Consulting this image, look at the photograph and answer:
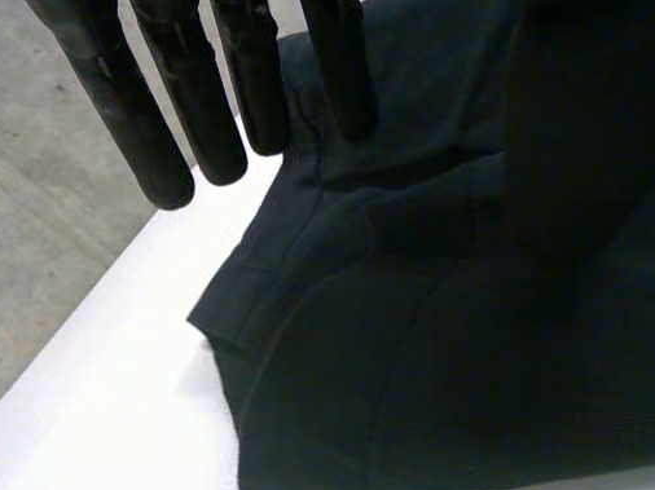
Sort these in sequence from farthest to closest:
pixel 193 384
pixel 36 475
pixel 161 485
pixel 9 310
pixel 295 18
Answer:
pixel 295 18
pixel 9 310
pixel 36 475
pixel 193 384
pixel 161 485

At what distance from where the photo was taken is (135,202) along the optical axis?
542mm

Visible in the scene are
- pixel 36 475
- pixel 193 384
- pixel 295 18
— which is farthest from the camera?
pixel 295 18

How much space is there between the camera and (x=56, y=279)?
1.589ft

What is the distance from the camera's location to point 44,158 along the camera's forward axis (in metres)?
0.485

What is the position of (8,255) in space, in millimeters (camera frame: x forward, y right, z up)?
(459, -291, -9)

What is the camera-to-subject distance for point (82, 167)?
508 millimetres

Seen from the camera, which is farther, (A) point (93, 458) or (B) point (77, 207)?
(B) point (77, 207)

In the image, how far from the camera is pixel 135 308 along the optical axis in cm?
36.5

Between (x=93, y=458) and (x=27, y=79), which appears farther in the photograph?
(x=27, y=79)

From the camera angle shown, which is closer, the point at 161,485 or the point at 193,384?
the point at 161,485

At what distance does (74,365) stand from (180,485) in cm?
22.3

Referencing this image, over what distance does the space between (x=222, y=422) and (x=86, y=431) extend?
0.397ft

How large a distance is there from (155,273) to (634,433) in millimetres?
350

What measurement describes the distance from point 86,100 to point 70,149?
56 mm

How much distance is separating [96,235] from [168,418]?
34.0cm

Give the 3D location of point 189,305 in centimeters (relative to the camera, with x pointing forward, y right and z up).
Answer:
(30.0, -8.1, -3.6)

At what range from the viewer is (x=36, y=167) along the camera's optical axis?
18.91 inches

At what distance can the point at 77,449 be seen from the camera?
268 millimetres

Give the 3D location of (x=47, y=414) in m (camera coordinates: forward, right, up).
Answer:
(0.336, -0.185, -0.112)

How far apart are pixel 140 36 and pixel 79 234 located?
228 millimetres

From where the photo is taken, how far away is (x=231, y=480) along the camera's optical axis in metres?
0.173

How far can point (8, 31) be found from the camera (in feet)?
1.548
